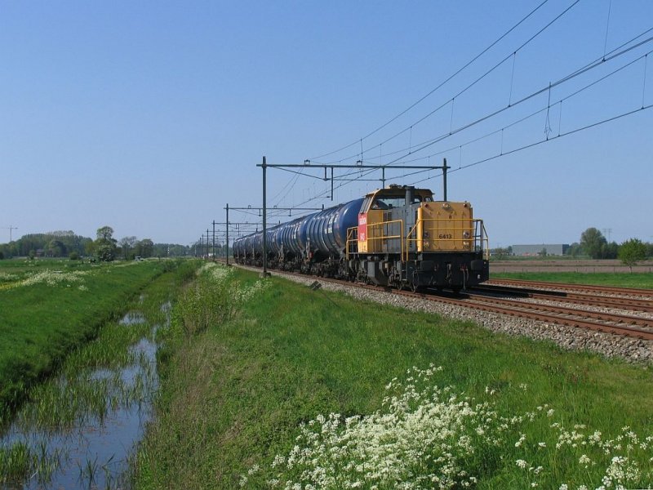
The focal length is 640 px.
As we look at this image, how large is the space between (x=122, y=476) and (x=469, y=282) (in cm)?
1457

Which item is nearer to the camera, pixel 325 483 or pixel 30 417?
pixel 325 483

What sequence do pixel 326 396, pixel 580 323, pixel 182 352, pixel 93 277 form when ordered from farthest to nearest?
pixel 93 277
pixel 182 352
pixel 580 323
pixel 326 396

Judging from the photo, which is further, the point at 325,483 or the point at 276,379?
the point at 276,379

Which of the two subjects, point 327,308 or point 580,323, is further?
point 327,308

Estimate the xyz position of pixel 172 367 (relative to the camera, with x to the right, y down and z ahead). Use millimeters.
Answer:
(-3890, 3106, 16266)

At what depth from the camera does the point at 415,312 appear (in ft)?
58.6

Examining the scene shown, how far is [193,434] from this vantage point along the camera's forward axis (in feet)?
30.8

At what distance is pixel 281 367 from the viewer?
11.9m

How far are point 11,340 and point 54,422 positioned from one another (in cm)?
663

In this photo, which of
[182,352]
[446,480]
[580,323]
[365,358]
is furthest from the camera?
[182,352]

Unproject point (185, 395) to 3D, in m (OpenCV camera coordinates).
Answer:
(-2.68, 2.87, 12.26)

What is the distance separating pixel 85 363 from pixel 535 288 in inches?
703

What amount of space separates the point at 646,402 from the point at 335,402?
12.7 ft

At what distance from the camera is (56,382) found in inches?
636

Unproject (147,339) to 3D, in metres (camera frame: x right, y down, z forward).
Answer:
(-6.65, 3.50, 23.88)

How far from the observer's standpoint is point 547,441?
5.84 metres

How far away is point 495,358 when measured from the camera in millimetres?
9867

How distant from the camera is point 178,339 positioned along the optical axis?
68.6 ft

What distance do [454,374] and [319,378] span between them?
7.62ft

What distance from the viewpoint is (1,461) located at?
9.88 meters

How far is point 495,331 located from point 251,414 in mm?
6669

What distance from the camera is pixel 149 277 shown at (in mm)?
70938
